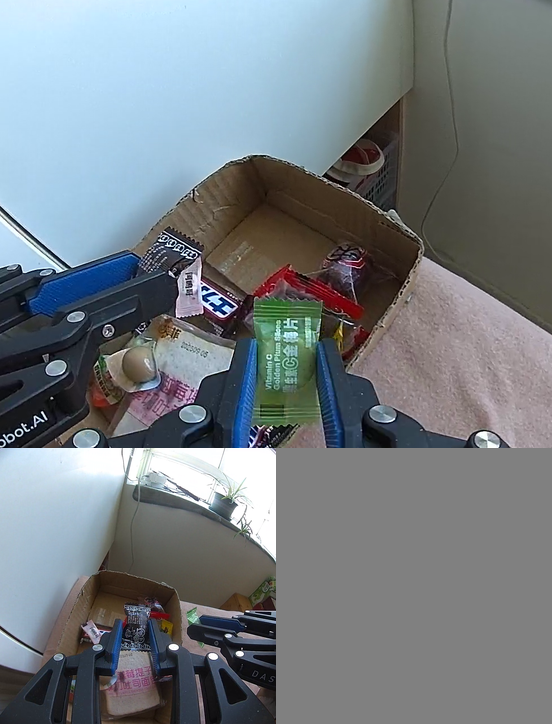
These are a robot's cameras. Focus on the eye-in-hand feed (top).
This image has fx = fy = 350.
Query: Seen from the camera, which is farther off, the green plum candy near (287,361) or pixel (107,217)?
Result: Pixel (107,217) is more distant.
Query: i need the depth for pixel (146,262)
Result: That's 15.2 cm.
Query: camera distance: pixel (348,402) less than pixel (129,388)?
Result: yes
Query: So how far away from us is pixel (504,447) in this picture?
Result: The camera is 5.5 cm from pixel (504,447).
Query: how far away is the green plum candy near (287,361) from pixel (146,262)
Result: approx 8.0 cm
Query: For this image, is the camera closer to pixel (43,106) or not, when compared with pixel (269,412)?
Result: no
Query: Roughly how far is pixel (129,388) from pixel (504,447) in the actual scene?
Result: Roughly 22.1 cm in a straight line.
